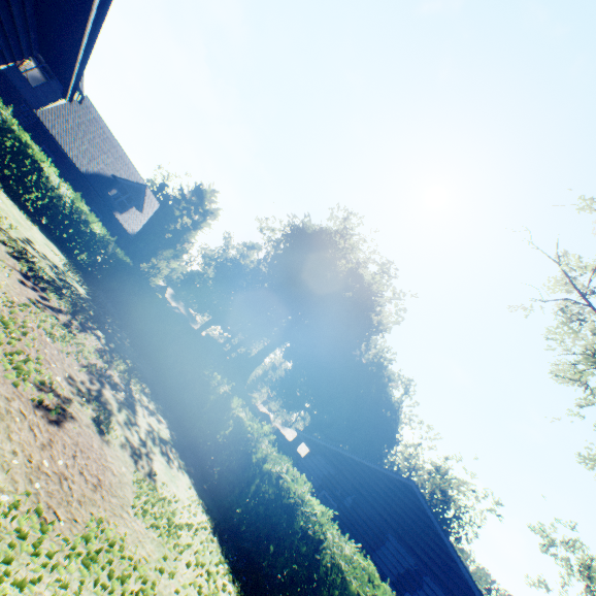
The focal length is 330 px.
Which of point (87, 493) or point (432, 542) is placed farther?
point (432, 542)

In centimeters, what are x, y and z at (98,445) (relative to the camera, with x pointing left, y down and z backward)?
(377, 278, -625)

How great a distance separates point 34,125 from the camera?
2290cm

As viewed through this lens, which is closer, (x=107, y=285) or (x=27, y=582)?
(x=27, y=582)

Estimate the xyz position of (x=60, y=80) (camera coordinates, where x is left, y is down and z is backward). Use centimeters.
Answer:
(730, -667, -994)

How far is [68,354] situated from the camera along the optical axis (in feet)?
26.3

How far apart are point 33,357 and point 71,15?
612 cm

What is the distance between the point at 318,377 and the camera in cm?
5455

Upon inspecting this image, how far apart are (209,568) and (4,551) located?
4447 mm

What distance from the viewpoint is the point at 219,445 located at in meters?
11.8

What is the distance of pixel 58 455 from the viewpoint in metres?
5.08

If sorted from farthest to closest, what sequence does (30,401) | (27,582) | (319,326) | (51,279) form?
(319,326)
(51,279)
(30,401)
(27,582)

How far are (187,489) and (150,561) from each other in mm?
3732

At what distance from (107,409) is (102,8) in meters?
7.51

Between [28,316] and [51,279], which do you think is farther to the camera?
[51,279]

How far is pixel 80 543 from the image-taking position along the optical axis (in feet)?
13.9

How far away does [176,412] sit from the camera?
1338cm

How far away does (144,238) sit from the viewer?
60625mm

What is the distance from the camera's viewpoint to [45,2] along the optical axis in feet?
19.1

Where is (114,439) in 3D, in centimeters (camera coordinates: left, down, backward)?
(390, 301, -705)

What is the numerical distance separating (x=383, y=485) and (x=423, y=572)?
3.38m

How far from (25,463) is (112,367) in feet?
21.3

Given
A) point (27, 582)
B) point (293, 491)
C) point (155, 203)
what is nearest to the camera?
point (27, 582)
